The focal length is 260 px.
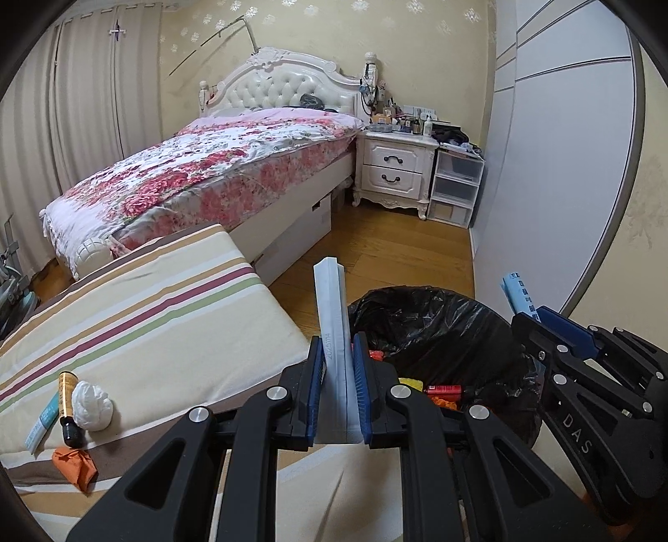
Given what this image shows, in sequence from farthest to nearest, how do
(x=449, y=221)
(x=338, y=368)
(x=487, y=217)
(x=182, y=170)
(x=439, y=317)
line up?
(x=449, y=221)
(x=487, y=217)
(x=182, y=170)
(x=439, y=317)
(x=338, y=368)

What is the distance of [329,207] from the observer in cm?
143.1

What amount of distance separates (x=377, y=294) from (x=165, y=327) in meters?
0.245

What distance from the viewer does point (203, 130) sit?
5.342 feet

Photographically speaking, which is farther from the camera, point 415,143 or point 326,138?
point 415,143

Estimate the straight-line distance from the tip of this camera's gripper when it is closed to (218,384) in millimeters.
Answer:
97

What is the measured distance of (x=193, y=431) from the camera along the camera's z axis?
5.6 centimetres

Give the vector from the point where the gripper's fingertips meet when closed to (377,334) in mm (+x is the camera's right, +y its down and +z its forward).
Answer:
(51, 35, 194)

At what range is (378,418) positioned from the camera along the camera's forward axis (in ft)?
0.231

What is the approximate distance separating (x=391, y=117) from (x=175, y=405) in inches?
77.63

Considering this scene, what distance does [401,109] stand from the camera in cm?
159.9

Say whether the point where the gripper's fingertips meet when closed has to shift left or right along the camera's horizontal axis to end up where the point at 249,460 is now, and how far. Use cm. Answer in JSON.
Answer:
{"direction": "left", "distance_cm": 2.2}

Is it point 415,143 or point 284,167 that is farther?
point 415,143

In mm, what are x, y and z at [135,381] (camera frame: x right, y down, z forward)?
(-165, 83, 147)

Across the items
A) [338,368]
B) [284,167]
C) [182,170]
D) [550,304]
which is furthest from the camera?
[284,167]

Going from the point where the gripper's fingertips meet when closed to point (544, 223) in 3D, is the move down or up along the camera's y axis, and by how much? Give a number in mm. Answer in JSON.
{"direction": "up", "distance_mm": 185}

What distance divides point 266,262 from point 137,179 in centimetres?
64.5

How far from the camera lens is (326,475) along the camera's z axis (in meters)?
0.116

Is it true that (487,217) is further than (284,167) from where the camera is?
Yes

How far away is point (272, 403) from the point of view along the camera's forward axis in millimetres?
72

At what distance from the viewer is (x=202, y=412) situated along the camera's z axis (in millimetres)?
65

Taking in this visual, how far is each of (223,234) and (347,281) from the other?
3.017 feet

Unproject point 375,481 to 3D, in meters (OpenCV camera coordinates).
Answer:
(0.022, 0.116, 0.112)

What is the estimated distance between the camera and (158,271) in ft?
0.823

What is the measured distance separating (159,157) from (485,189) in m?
1.824

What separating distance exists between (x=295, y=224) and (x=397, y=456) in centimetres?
114.9

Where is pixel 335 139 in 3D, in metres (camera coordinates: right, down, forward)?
(-0.013, -0.750, 1.222)
